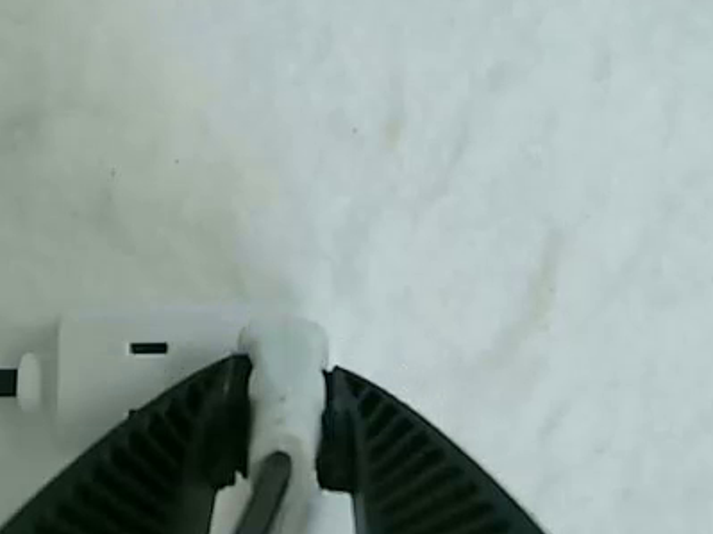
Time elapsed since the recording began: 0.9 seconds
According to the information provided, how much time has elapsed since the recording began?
0.9 seconds

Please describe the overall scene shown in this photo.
Two black, ribbed gripper fingers extend from the bottom of the view and hold a white, rounded object between them. To the left lies a white, box-like object with a small dark slot on it. The background is a pale, mostly plain surface with faint marks.

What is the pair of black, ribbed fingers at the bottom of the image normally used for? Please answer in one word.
Gripping

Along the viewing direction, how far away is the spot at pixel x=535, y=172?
174 millimeters

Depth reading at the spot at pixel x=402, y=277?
169 millimeters

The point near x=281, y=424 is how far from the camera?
120 millimeters

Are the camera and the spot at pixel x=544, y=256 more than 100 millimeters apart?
yes

